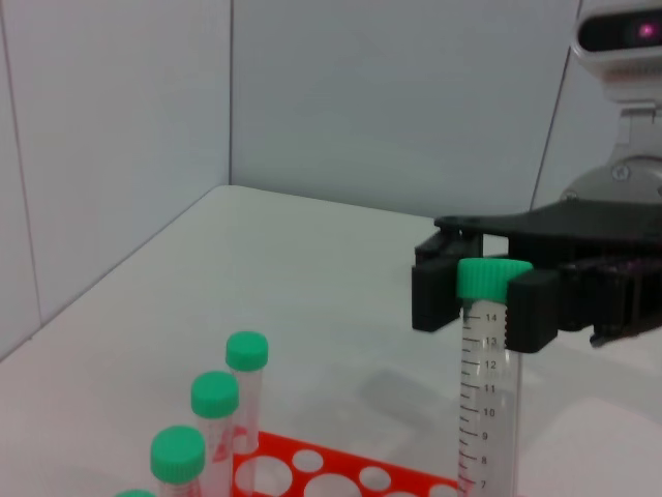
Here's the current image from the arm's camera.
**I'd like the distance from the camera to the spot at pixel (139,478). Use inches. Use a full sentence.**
From where the picture was taken, the spot at pixel (139,478) is about 15 inches away.

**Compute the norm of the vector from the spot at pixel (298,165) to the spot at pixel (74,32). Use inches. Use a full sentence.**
The actual distance between the spot at pixel (298,165) and the spot at pixel (74,32) is close to 14 inches.

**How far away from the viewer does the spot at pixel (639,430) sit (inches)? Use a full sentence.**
From the lens, the spot at pixel (639,430) is about 18 inches away.

